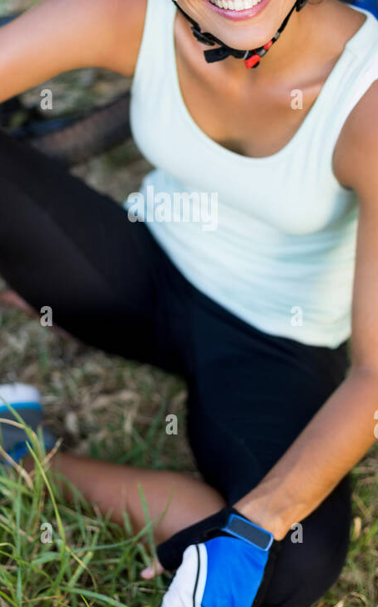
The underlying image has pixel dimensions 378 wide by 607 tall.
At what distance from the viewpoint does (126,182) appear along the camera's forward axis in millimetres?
3689

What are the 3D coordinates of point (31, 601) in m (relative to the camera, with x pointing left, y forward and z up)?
(0.35, 2.13, -0.66)

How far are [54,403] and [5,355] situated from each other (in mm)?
271

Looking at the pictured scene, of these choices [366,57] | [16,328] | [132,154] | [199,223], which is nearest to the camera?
[366,57]

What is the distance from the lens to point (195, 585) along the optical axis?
2.04 metres

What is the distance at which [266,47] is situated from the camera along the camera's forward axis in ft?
6.59

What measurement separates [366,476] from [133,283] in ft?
2.75

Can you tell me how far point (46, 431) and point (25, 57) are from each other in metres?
1.00

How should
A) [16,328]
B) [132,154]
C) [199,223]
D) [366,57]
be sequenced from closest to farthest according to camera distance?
[366,57] < [199,223] < [16,328] < [132,154]

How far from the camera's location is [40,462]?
2.30 metres

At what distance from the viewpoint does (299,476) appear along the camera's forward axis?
6.83 ft

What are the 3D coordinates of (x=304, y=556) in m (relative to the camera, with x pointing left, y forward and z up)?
(-0.26, 2.18, -0.57)

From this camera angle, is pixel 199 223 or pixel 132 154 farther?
pixel 132 154

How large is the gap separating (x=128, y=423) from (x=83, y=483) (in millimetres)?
392

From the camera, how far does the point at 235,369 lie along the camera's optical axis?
243 centimetres

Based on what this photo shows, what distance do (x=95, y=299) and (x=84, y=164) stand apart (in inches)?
48.6

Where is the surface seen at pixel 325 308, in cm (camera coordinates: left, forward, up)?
(-35, 243, -1)

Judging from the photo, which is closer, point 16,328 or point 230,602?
point 230,602

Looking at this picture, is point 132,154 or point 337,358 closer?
point 337,358

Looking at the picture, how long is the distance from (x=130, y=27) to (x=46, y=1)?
217 mm

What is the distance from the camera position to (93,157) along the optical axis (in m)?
3.43

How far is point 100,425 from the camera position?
2904mm

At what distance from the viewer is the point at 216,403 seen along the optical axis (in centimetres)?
241
